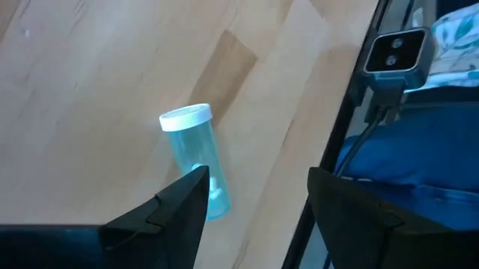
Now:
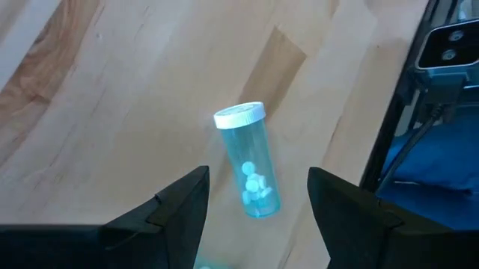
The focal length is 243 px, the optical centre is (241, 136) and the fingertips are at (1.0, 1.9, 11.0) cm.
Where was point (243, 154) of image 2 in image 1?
[191, 156]
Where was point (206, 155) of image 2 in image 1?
[153, 159]
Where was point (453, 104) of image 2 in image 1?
[395, 106]
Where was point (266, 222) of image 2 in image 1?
[217, 224]
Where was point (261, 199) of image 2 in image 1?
[211, 200]
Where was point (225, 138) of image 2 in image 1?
[172, 141]
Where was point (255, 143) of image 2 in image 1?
[204, 146]
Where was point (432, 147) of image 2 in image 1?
[379, 146]
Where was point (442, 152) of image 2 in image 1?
[390, 150]
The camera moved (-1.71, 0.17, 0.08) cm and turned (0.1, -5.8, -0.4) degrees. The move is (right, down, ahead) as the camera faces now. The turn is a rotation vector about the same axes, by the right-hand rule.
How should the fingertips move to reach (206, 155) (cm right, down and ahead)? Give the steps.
Match in image 1: (153, 159)
Lens distortion: small
With the camera's turn undone = (153, 159) rotated by (-0.1, 5.8, 0.4) degrees = (180, 158)
Shift in x = 180 − 206 = -26 px
Pixels from centre = 180 − 241 = -61 px
Depth = (focal length × move right − pixels from centre × move ahead) / shift = (243 × (-1.71) − (-61) × 0.08) / (-26) = (-415.53 − (-4.88)) / (-26) = -410.65 / (-26) = 15.8 cm
Right of the camera = (x − centre x) × depth / focal length = (206 − 241) × 15.8 / 243 = -2.3 cm
Down from the camera = (y − centre y) × depth / focal length = (155 − 136) × 15.8 / 243 = 1.2 cm
Offset = (right, down, depth) − fingertips = (-2.3, 1.2, 15.8) − (1.0, 1.9, 11.0) = (-3.3, -0.7, 4.8) cm
Between the fingers? no
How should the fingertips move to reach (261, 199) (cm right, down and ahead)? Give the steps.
Match in image 1: (211, 200)
Lens distortion: small
With the camera's turn undone = (211, 200) rotated by (-0.1, 5.8, 0.4) degrees = (235, 200)
Shift in x = 235 − 261 = -26 px
Pixels from centre = 235 − 241 = -6 px
Depth = (focal length × move right − pixels from centre × move ahead) / shift = (243 × (-1.71) − (-6) × 0.08) / (-26) = (-415.53 − (-0.48)) / (-26) = -415.05 / (-26) = 16.0 cm
Right of the camera = (x − centre x) × depth / focal length = (261 − 241) × 16.0 / 243 = 1.3 cm
Down from the camera = (y − centre y) × depth / focal length = (199 − 136) × 16.0 / 243 = 4.1 cm
Offset = (right, down, depth) − fingertips = (1.3, 4.1, 16.0) − (1.0, 1.9, 11.0) = (0.3, 2.2, 5.0) cm
Between the fingers? no
